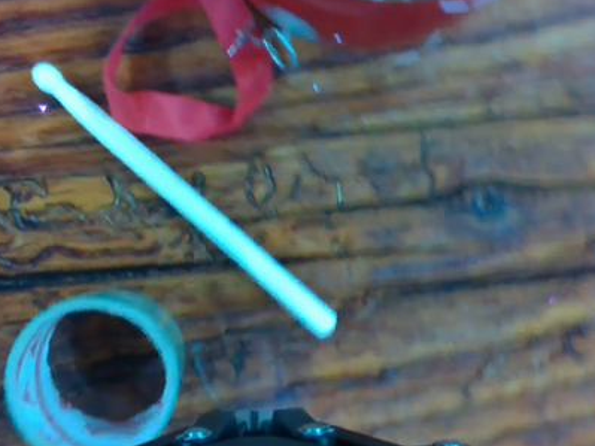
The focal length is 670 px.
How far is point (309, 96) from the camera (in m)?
0.41
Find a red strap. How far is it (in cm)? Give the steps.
Location: (158, 114)
Edges: (109, 56), (269, 56)
Size in pixels = 269 − 109 = 160 px
Actual size ≈ 9.0 cm
Depth = focal length × actual size / size in pixels = 670 × 9.0 / 160 = 37.7 cm
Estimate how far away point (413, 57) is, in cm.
41.1
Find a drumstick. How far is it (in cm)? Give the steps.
Location: (310, 312)
Edges: (33, 68), (332, 330)
Size in pixels = √((332 − 33)² + (330 − 68)²) = 398 px
Actual size ≈ 23.3 cm
Depth = focal length × actual size / size in pixels = 670 × 23.3 / 398 = 39.2 cm
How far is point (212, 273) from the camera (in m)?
0.41
